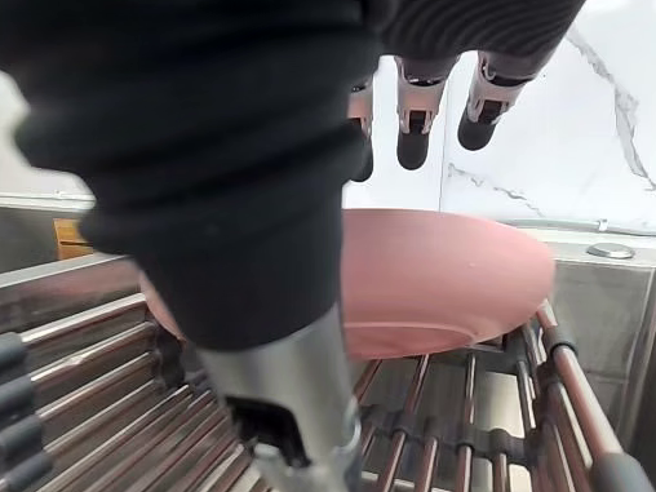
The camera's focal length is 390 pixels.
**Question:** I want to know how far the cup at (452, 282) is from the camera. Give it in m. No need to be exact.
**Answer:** Roughly 0.11 meters.

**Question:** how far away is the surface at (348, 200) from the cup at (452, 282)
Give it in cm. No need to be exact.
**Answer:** Roughly 35 centimeters.

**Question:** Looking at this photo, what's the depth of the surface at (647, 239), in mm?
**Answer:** Roughly 332 millimeters.

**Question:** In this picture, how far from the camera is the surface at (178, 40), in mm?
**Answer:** Roughly 41 millimeters.

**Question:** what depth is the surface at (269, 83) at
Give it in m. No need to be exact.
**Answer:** Roughly 0.04 meters.

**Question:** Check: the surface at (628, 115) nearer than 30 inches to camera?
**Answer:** Yes.

